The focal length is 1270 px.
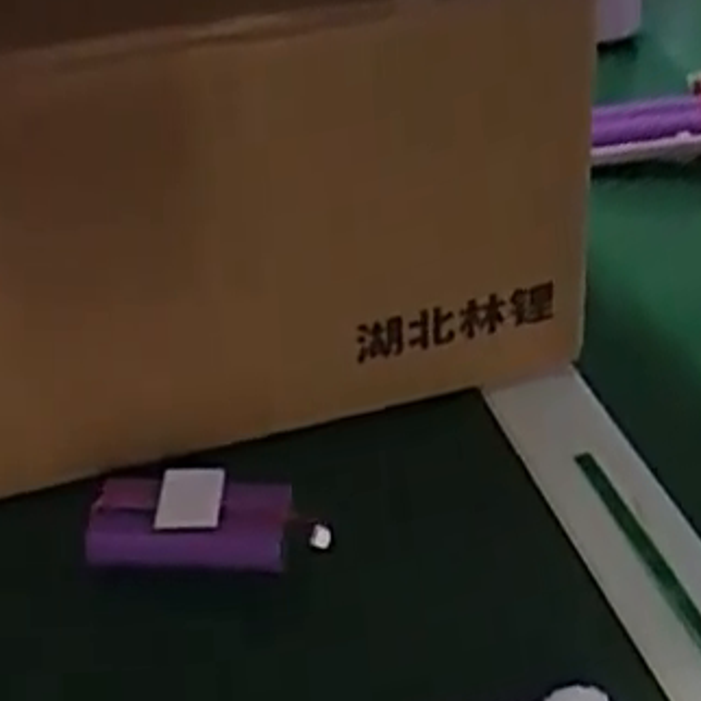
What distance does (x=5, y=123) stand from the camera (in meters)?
0.370

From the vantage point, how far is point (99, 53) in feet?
1.329

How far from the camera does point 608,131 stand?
0.641 m

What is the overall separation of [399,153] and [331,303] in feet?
0.275

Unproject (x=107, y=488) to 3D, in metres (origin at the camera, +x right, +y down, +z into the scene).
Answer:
(-0.085, 0.048, 0.445)

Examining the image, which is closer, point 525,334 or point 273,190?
point 273,190

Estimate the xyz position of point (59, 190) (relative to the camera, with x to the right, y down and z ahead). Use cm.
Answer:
(-9.1, -5.0, 40.4)

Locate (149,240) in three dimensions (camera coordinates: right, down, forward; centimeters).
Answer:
(-6.7, -3.7, 43.0)

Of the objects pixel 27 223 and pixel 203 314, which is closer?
pixel 27 223

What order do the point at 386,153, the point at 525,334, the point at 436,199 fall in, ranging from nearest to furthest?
1. the point at 386,153
2. the point at 436,199
3. the point at 525,334

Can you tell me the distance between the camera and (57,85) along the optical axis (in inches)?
15.51

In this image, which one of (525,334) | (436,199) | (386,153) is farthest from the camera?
(525,334)

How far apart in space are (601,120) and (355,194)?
0.848 ft

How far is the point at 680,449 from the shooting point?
475 mm

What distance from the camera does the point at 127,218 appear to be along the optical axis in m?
0.418

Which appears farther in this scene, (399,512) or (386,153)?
(399,512)

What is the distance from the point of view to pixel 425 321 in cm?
48.6

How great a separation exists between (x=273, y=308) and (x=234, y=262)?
34 millimetres

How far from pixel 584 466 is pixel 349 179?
141 millimetres

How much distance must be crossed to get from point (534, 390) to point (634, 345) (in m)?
0.043

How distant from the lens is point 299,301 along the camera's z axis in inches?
18.53

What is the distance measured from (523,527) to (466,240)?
0.364 ft

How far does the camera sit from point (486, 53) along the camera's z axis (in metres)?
0.400
